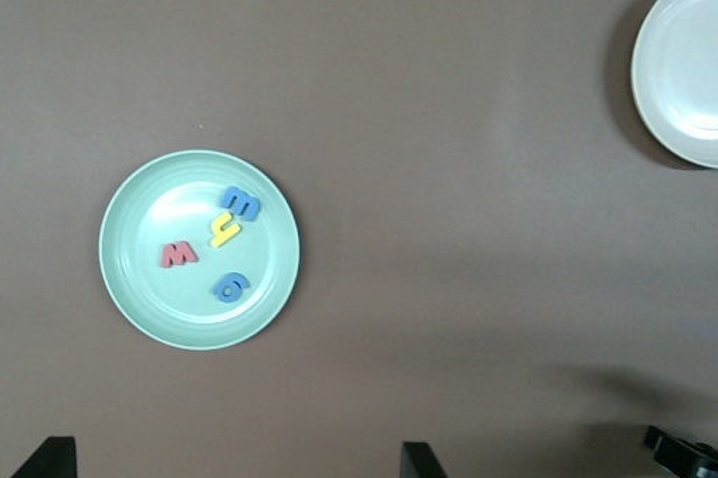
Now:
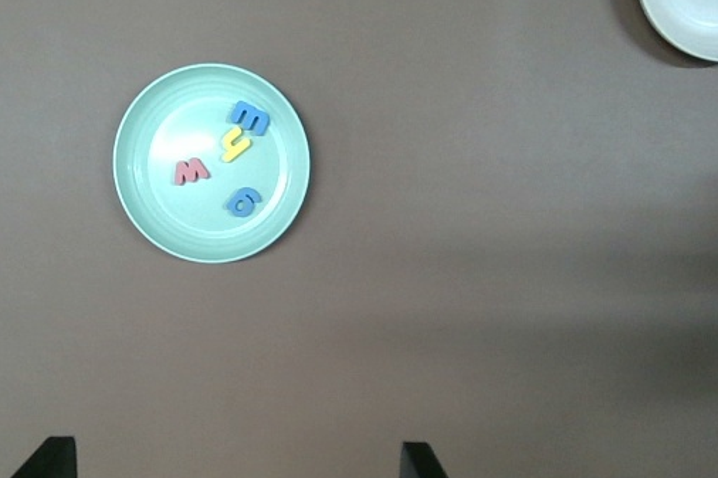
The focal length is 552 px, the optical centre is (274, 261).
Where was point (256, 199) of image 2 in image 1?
[243, 285]
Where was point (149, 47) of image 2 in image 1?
[142, 129]
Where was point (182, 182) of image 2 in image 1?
[169, 265]
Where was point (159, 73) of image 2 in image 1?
[151, 154]
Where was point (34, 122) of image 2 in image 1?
[23, 199]
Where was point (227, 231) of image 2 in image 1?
[214, 317]
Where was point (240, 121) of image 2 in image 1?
[230, 206]
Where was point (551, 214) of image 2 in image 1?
[543, 310]
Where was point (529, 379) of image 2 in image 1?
[519, 476]
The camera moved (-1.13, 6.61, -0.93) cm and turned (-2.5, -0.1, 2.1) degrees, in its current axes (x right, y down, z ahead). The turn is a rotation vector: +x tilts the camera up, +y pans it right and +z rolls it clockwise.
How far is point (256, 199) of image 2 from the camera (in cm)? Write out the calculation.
In image 1: (243, 285)
Lens distortion: small
With the camera's turn undone = (243, 285) rotated by (2.5, 0.1, -2.1) degrees = (244, 262)
Disparity in y = 262 - 199 = 63 px
Pixels from centre = 262 - 261 = 1 px
Depth = (focal length × move down - pixels from centre × move ahead) / disparity = (552 × 6.61 - 1 × (-0.93)) / 63 = (3648.72 - (-0.93)) / 63 = 3649.65 / 63 = 57.9 cm
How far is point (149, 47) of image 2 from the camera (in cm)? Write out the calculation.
In image 1: (142, 129)
Lens distortion: small
With the camera's turn undone = (142, 129) rotated by (2.5, 0.1, -2.1) degrees = (136, 108)
Disparity in y = 108 - 47 = 61 px
Pixels from centre = 108 - 261 = -153 px
Depth = (focal length × move down - pixels from centre × move ahead) / disparity = (552 × 6.61 - (-153) × (-0.93)) / 61 = (3648.72 - 142.29) / 61 = 3506.43 / 61 = 57.5 cm
